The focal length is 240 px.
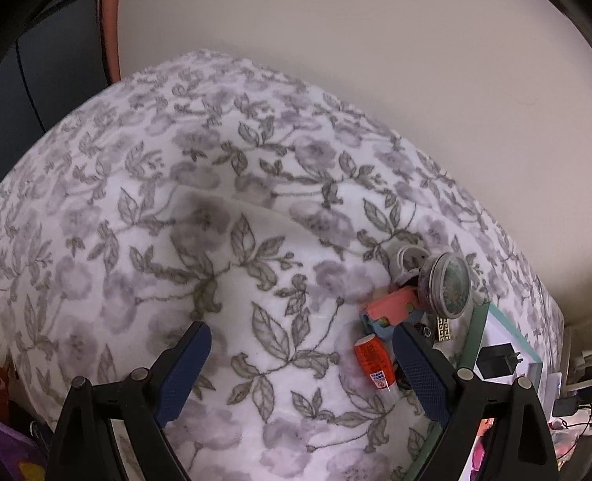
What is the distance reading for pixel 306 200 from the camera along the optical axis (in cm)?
28.1

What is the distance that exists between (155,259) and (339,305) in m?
0.190

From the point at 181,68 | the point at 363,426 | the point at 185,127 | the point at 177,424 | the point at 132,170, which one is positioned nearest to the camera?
the point at 177,424

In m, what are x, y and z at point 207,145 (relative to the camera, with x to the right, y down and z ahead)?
(-0.120, -0.131, 0.295)

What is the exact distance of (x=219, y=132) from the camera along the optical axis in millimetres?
312

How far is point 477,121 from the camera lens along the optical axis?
29.9 cm

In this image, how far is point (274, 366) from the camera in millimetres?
191

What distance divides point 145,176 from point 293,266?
217mm

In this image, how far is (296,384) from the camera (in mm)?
186

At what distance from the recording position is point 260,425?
16.2 cm

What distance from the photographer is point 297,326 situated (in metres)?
0.212

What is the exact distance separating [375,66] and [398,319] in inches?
17.12

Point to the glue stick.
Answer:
[374,359]

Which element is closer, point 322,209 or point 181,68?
point 322,209

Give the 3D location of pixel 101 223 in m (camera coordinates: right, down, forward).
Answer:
(-0.227, -0.025, 0.213)

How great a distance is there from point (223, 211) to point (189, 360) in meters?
0.186

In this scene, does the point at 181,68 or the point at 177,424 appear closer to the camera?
the point at 177,424

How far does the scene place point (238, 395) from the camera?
0.172 meters
